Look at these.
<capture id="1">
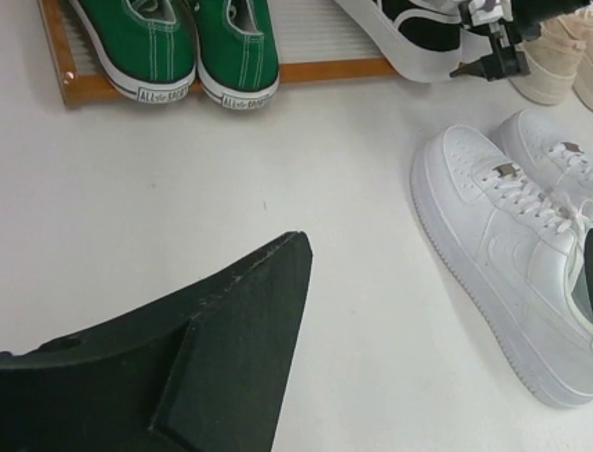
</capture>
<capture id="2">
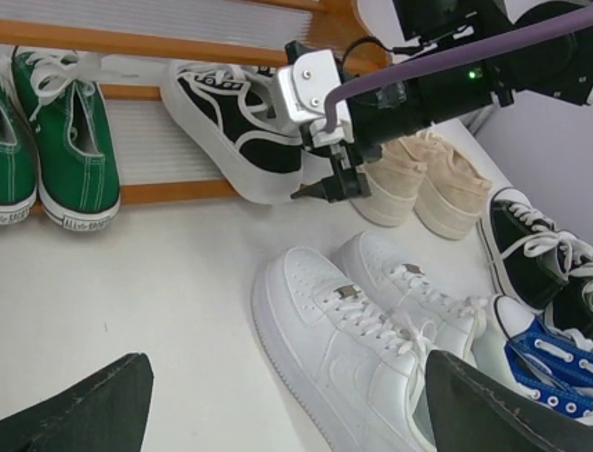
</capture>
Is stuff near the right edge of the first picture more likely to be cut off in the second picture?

no

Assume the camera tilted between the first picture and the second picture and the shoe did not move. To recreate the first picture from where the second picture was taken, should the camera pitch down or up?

down

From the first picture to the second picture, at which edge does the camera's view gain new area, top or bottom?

top

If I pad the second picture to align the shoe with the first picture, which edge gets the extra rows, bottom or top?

bottom

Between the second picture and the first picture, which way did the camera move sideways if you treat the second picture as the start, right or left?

left

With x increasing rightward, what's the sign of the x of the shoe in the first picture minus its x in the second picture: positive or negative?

positive

